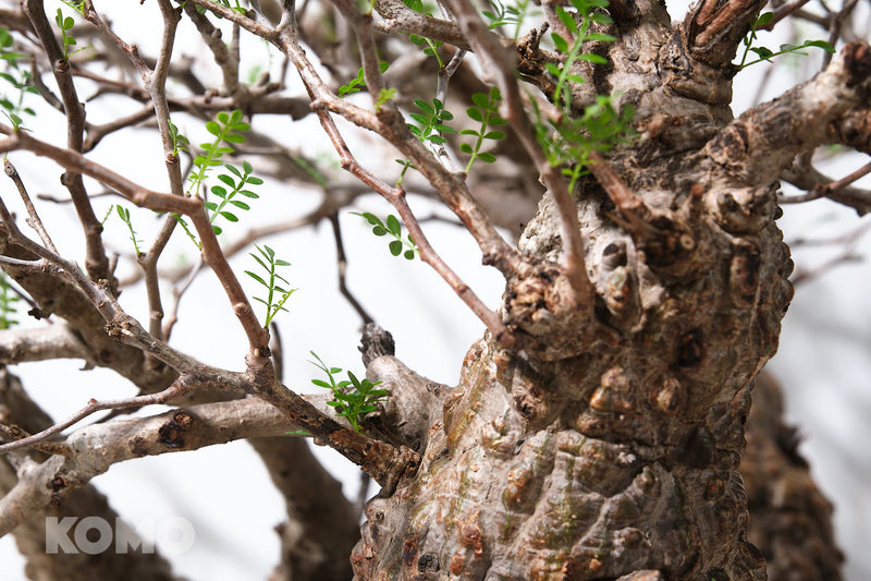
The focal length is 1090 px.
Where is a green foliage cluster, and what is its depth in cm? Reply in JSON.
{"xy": [584, 136], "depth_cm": 33.9}
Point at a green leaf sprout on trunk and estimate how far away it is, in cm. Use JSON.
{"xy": [486, 121], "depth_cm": 35.6}
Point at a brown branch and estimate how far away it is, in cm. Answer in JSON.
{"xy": [416, 233], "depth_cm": 36.9}
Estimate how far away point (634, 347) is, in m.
0.360
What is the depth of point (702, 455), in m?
0.386
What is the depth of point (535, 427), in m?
0.375
